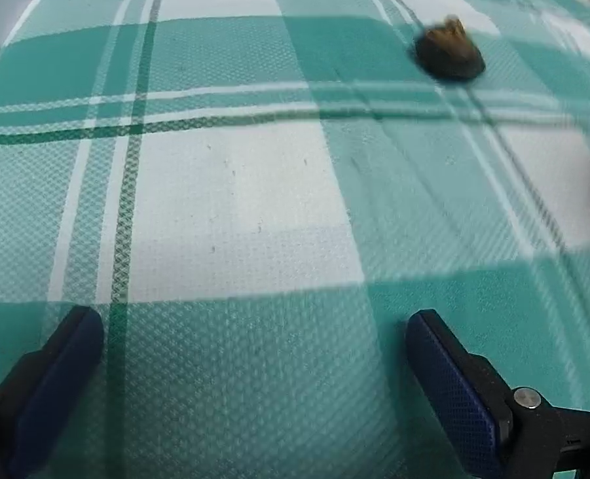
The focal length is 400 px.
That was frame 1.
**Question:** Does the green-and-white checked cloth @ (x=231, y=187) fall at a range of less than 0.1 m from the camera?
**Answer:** no

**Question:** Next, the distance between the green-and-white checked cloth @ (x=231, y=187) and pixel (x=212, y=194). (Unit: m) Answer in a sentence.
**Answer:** The distance separating the green-and-white checked cloth @ (x=231, y=187) and pixel (x=212, y=194) is roughly 0.007 m.

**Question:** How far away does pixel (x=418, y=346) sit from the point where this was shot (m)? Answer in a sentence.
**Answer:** The camera is separated from pixel (x=418, y=346) by 0.109 m.

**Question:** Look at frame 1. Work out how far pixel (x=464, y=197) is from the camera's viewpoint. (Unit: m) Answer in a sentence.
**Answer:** Pixel (x=464, y=197) is at a depth of 0.156 m.

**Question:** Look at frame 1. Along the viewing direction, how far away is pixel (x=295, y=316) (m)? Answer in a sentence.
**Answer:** Looking through the camera, pixel (x=295, y=316) is about 0.123 m away.

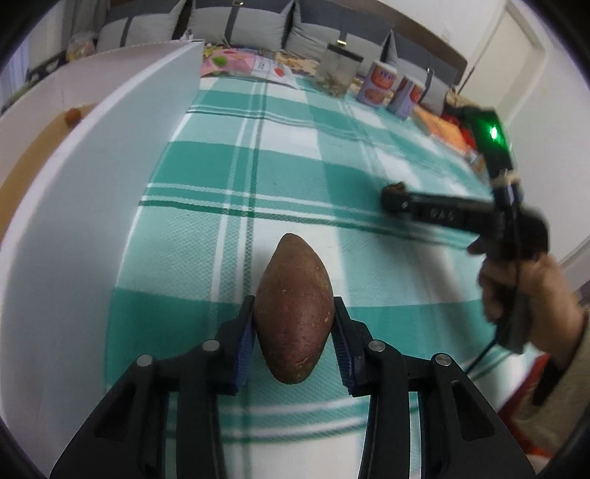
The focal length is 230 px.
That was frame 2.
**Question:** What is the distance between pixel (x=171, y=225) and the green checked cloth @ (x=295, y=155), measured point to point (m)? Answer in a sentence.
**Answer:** Pixel (x=171, y=225) and the green checked cloth @ (x=295, y=155) are 0.163 m apart.

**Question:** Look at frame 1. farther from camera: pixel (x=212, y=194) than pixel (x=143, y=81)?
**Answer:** no

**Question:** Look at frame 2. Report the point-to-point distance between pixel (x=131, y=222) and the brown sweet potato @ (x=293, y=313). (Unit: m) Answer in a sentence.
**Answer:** As the crow flies, pixel (x=131, y=222) to the brown sweet potato @ (x=293, y=313) is 0.156 m.

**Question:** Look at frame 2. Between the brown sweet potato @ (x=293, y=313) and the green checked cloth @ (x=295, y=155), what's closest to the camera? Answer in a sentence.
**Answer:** In the comparison between the brown sweet potato @ (x=293, y=313) and the green checked cloth @ (x=295, y=155), the closer to the camera is the brown sweet potato.

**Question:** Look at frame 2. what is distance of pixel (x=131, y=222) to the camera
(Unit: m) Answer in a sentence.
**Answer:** Relative to the camera, pixel (x=131, y=222) sits at a depth of 0.156 m.

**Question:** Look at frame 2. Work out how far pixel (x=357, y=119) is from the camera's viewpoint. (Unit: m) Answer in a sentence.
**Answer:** The depth at pixel (x=357, y=119) is 0.376 m.

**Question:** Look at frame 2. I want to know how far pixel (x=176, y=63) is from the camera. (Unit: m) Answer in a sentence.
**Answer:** The z-distance from the camera to pixel (x=176, y=63) is 0.158 m.

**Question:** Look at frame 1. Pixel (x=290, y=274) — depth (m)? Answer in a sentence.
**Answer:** Looking through the camera, pixel (x=290, y=274) is about 0.130 m away.

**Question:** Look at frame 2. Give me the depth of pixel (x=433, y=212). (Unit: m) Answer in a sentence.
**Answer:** The depth of pixel (x=433, y=212) is 0.150 m.

